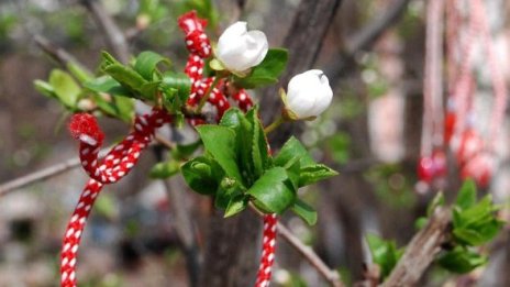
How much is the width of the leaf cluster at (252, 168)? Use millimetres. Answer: 30 mm.
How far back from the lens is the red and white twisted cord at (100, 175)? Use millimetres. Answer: 246 mm.
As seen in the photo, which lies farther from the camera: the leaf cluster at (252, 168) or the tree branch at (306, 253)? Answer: The tree branch.
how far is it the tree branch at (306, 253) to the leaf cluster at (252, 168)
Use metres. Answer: 0.076 m.
